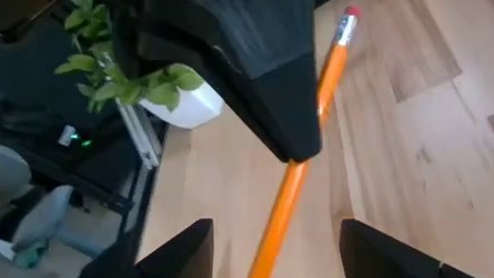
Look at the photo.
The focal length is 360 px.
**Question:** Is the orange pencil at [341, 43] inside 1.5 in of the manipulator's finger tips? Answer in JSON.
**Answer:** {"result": false}

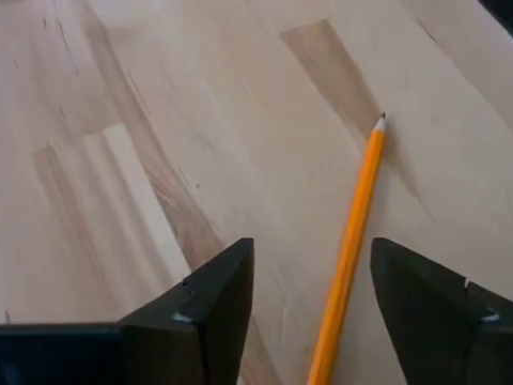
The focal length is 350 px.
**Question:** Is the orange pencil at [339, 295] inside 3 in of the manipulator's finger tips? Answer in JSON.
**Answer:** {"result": true}

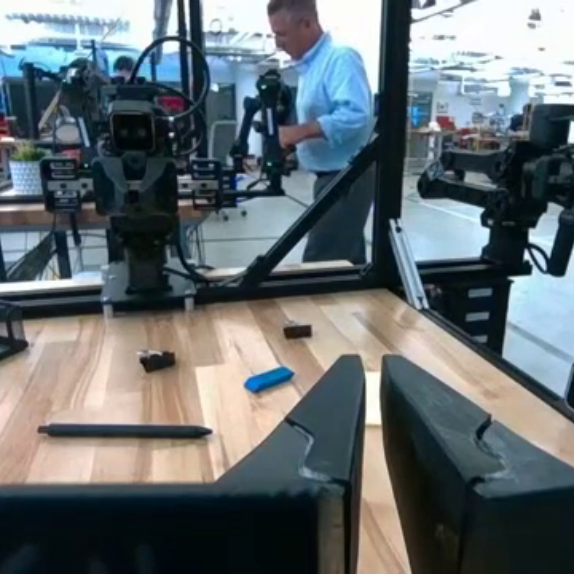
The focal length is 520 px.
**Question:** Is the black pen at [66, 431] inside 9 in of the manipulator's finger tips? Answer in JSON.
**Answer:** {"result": false}

